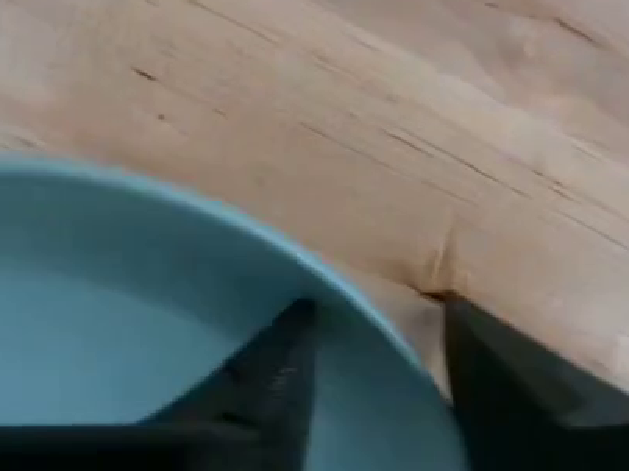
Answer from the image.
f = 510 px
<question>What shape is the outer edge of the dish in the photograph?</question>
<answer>Curved, apparently round</answer>
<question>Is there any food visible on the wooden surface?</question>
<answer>No</answer>
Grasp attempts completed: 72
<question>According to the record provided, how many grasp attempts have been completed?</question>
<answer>72 grasp attempts</answer>
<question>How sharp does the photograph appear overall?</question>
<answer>Rather soft and blurry</answer>
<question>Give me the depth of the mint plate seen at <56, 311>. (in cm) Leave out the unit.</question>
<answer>10.4</answer>
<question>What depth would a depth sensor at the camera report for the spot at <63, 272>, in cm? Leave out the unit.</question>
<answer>10.2</answer>
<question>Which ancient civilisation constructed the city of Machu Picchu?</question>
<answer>The Inca civilisation</answer>
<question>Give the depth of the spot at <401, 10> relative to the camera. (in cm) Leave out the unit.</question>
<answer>9.4</answer>
